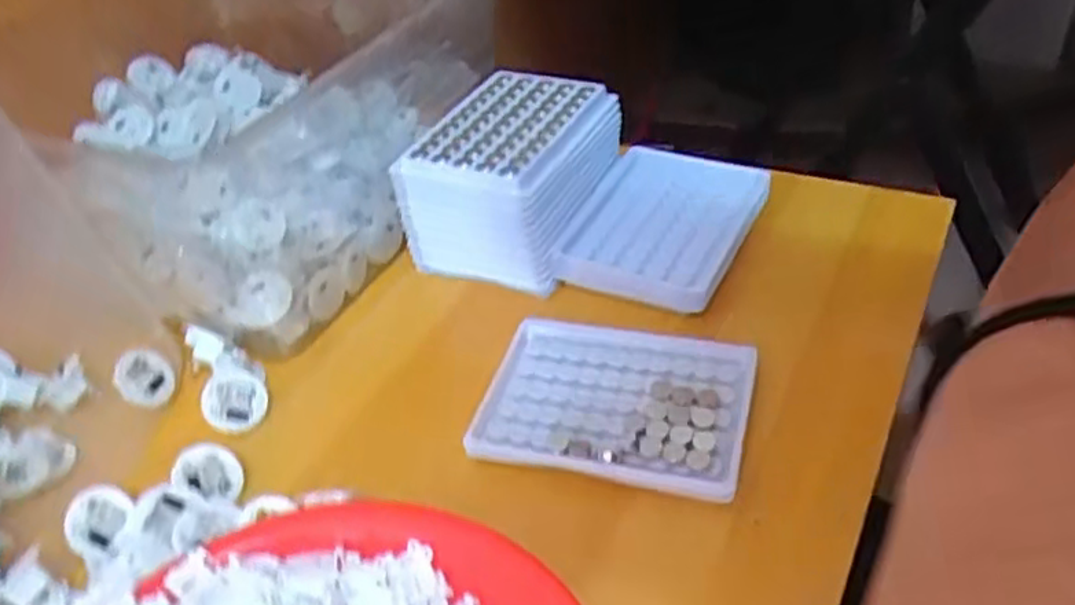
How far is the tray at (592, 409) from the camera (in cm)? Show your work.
Edges: (492, 378), (747, 426)
Physical size ≈ 12.9 cm
Size in pixels = sqrt((747 - 492)^2 + (426 - 378)^2) = 259 px
Focal length ≈ 850 px
Depth = focal length * physical size / size in pixels = 850 * 12.9 / 259 = 42.3 cm
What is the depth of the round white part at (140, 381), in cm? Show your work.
Edges: (112, 378), (176, 378)
Physical size ≈ 3.5 cm
Size in pixels = 176 - 112 = 64 px
Depth = focal length * physical size / size in pixels = 850 * 3.5 / 64 = 46.5 cm
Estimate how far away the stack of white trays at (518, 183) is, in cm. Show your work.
Edges: (390, 167), (611, 167)
Physical size ≈ 13.9 cm
Size in pixels = 611 - 390 = 221 px
Depth = focal length * physical size / size in pixels = 850 * 13.9 / 221 = 53.5 cm
